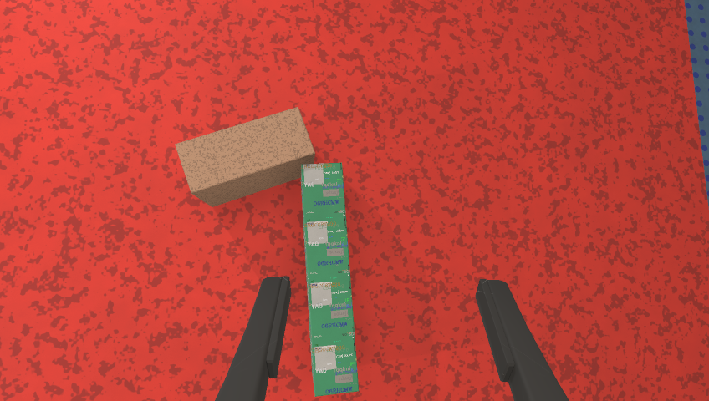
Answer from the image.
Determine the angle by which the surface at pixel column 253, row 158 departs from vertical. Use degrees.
90

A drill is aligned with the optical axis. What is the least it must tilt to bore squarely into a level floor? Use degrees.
12

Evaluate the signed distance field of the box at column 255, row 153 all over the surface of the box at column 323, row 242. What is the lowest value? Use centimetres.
0.4

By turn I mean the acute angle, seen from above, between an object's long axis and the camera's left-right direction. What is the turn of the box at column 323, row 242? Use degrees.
86

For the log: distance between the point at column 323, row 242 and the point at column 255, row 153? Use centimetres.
10.6

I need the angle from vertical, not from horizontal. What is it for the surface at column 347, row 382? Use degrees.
90

